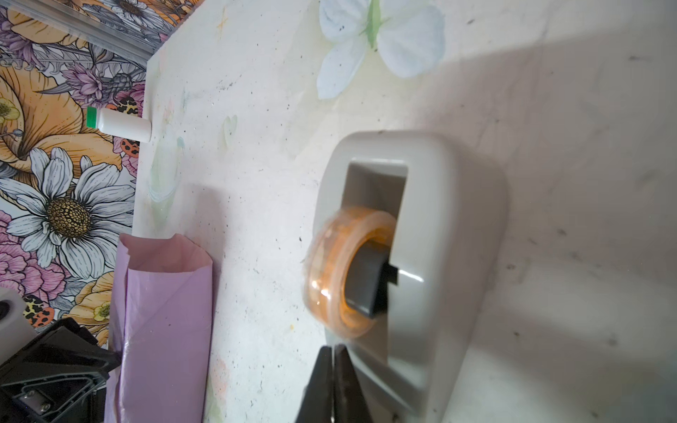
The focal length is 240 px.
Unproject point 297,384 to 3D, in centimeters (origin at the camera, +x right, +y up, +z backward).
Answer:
(-2.5, -10.8, -17.1)

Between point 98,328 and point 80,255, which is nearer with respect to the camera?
point 80,255

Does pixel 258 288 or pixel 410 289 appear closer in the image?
pixel 410 289

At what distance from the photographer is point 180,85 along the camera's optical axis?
0.405 m

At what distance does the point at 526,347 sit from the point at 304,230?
5.20 inches

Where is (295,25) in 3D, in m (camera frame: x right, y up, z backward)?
(-0.030, 0.149, -0.190)

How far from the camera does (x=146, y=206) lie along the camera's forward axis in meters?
0.561

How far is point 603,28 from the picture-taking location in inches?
3.01

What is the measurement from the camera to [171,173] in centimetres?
42.2

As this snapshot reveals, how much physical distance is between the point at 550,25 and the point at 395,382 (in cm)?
13.2

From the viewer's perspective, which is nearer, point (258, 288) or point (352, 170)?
point (352, 170)

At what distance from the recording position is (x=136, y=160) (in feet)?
2.340

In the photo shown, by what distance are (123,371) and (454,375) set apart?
285mm

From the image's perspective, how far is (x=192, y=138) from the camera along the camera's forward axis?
0.354 meters

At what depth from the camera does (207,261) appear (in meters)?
0.271

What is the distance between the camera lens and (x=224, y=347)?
25.3 centimetres

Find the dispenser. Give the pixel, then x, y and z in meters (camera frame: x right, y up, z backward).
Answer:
(450, 219), at (0.030, 0.001, -0.061)

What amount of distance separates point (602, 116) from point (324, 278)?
3.95 inches
